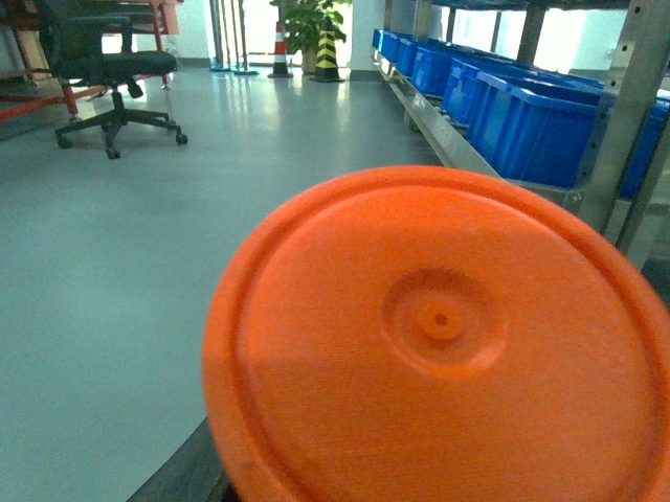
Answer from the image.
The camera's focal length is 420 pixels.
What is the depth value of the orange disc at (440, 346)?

Approx. 0.073 meters.

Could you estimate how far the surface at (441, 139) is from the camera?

Approx. 1.216 meters.

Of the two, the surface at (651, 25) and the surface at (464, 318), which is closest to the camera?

The surface at (464, 318).

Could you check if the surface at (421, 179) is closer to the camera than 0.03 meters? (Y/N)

N.

